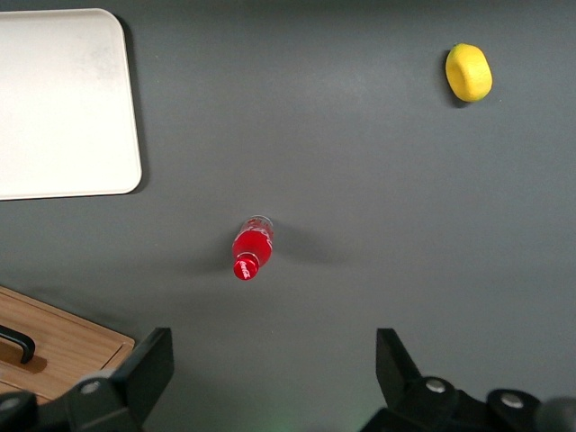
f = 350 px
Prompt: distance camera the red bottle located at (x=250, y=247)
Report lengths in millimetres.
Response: 419 millimetres

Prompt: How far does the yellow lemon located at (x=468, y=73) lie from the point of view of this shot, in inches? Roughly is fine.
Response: 19 inches

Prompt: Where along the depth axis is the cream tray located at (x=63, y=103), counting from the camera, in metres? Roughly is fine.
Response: 0.53 metres

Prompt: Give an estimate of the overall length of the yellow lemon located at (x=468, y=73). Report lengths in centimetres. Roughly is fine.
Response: 9 centimetres

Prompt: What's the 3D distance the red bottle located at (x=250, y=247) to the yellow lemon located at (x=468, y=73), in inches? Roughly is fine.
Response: 15 inches

